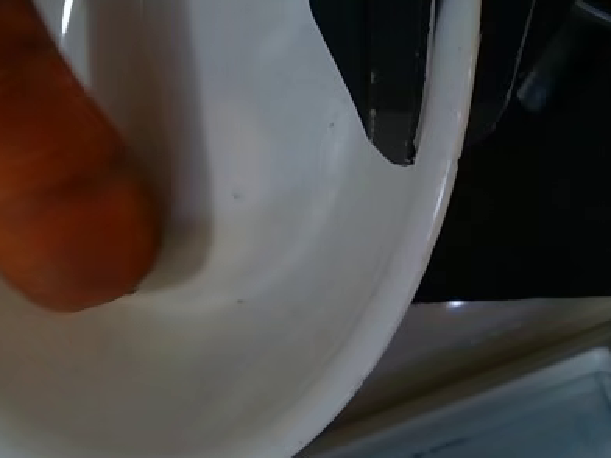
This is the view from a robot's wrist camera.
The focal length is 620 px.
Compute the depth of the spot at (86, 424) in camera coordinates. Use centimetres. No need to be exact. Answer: 12 centimetres
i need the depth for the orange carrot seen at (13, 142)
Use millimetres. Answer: 129 millimetres
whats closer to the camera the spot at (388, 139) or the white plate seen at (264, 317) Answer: The spot at (388, 139)
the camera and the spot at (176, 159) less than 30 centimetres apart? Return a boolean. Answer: True
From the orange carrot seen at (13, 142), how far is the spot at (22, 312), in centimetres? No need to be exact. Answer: 4 centimetres
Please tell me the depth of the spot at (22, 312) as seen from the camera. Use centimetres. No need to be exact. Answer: 14 centimetres
